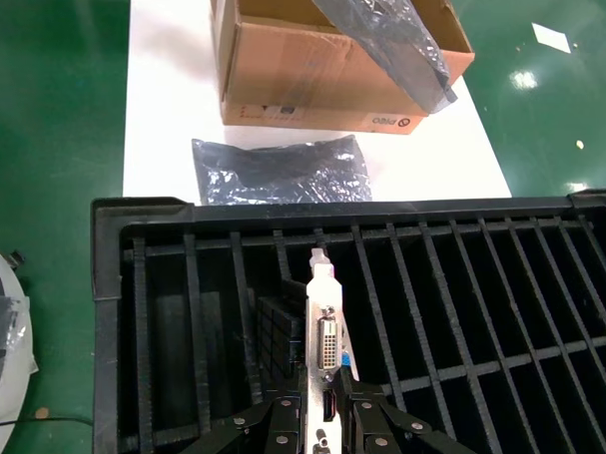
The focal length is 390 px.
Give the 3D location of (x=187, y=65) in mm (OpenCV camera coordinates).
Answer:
(-172, -241, 581)

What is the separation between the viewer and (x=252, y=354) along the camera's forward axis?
0.995ft

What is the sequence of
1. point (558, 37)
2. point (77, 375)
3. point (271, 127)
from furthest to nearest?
point (558, 37) > point (77, 375) > point (271, 127)

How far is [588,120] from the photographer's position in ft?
7.135

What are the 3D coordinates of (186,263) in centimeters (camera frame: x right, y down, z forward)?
(-9.7, 3.1, 32.4)

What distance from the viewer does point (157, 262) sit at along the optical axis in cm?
33.2

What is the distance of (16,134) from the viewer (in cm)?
118.7

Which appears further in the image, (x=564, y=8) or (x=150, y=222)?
(x=564, y=8)

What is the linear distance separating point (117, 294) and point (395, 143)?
48.5cm

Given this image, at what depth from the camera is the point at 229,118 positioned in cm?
54.1

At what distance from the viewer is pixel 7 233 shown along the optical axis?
1048mm

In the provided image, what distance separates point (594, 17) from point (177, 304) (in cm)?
352.9

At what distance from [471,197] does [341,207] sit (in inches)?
13.83

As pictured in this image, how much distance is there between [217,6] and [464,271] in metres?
0.474

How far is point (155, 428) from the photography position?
270 mm

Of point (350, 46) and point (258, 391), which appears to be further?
point (350, 46)

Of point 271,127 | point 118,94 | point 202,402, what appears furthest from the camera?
point 118,94

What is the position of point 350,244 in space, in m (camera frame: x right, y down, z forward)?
(0.047, 0.018, 0.382)

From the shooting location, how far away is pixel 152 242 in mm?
324

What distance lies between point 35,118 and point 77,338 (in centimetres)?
73.0

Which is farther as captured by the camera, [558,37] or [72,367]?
[558,37]

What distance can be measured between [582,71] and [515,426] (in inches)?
109.52

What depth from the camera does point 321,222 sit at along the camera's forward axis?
363 mm
